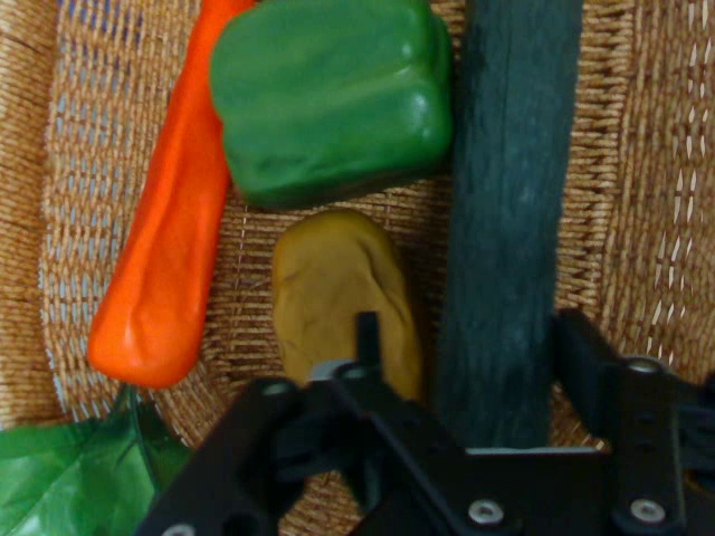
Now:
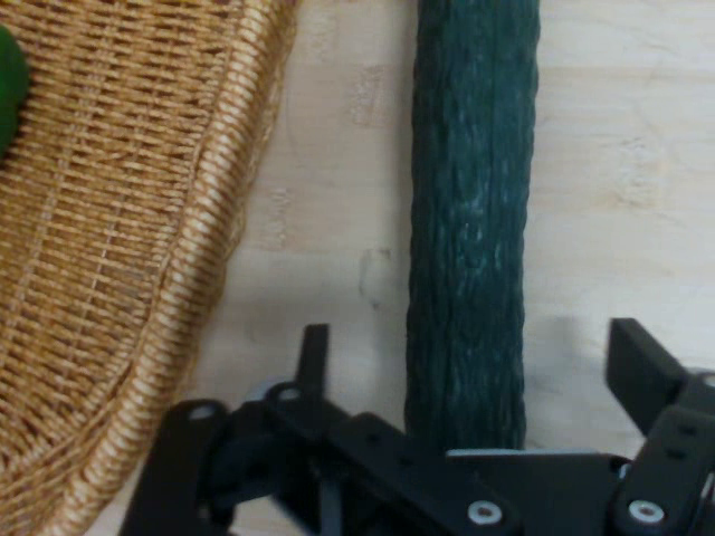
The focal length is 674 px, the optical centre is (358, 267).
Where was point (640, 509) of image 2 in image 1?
on the gripper
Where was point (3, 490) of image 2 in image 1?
hidden
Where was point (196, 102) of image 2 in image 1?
[606, 69]
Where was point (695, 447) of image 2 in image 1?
on the gripper
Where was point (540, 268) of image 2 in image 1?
out of view
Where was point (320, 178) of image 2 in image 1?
out of view
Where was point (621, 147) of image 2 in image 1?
out of view
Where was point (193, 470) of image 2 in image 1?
on the gripper
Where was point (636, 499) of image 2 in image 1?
on the gripper
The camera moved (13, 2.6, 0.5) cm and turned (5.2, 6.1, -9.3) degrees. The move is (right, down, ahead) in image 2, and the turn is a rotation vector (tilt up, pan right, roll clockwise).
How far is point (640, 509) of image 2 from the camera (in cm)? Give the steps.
In image 1: it moves with the camera, so can't triangulate
Estimated depth ≈ 9.4 cm
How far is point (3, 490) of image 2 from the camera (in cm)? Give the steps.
In image 1: hidden, so can't triangulate
Estimated depth ≈ 24.1 cm
